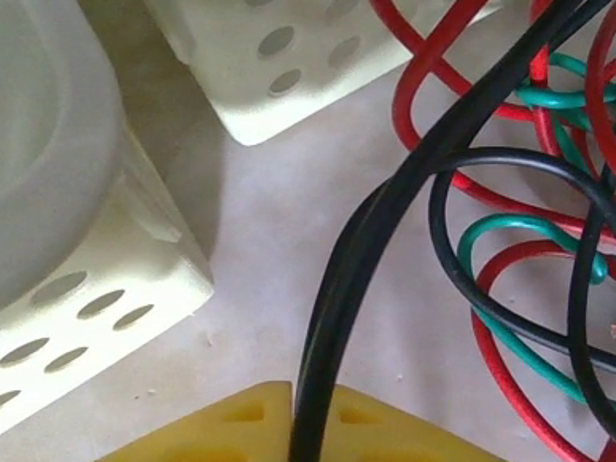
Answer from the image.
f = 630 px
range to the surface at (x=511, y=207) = 0.135 m
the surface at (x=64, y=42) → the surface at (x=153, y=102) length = 0.094 m
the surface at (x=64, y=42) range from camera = 0.067 m
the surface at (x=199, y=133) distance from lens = 0.155 m
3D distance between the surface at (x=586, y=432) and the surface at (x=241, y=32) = 0.101 m
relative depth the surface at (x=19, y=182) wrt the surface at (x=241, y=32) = -0.044 m
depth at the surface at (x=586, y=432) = 0.125 m
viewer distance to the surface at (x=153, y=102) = 0.159 m
